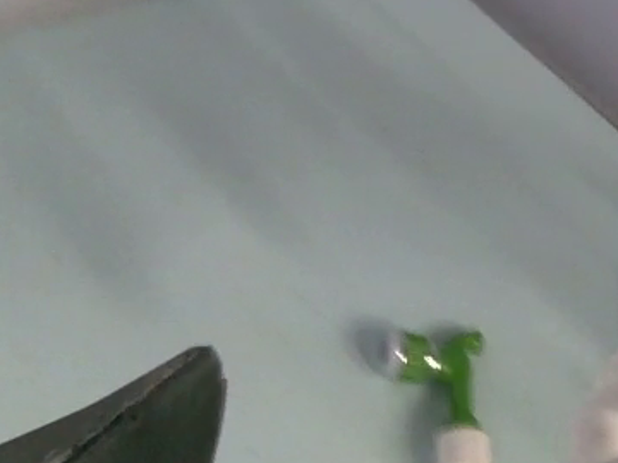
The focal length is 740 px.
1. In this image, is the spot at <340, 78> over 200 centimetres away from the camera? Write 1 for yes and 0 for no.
0
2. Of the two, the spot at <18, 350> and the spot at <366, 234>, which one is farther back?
the spot at <366, 234>
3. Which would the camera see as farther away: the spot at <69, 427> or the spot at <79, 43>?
the spot at <79, 43>
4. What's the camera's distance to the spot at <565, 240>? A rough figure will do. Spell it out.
sixty-nine centimetres
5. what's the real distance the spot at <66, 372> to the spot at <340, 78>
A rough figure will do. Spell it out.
forty centimetres
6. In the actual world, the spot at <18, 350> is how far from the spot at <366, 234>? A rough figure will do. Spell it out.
twenty-eight centimetres
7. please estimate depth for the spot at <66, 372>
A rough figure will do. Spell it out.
fifty-four centimetres
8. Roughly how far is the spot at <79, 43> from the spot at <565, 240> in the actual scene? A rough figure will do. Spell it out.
forty-nine centimetres
